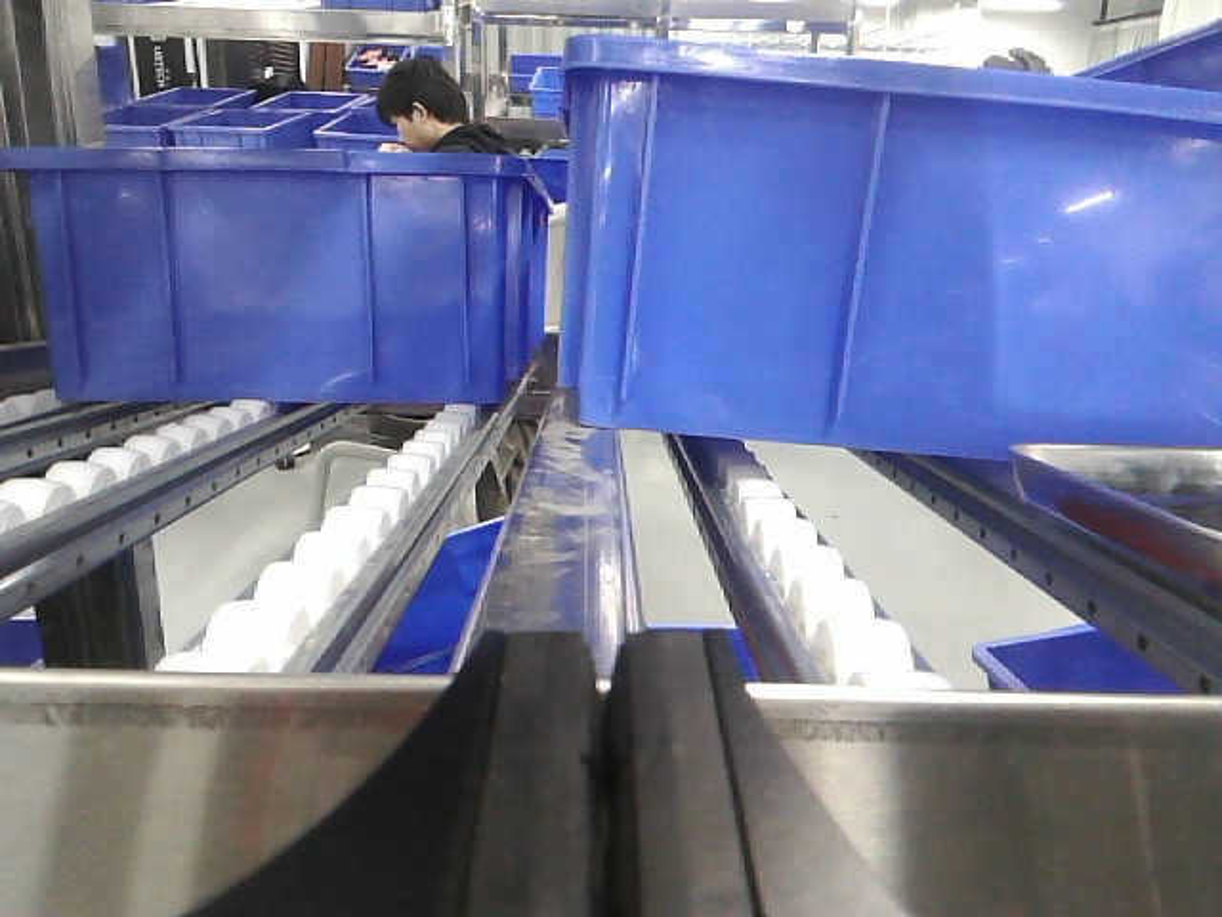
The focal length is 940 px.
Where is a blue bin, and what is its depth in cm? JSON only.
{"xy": [842, 253], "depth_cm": 43.3}
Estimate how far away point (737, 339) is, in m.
0.447
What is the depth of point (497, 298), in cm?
68.9
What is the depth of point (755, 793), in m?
0.077
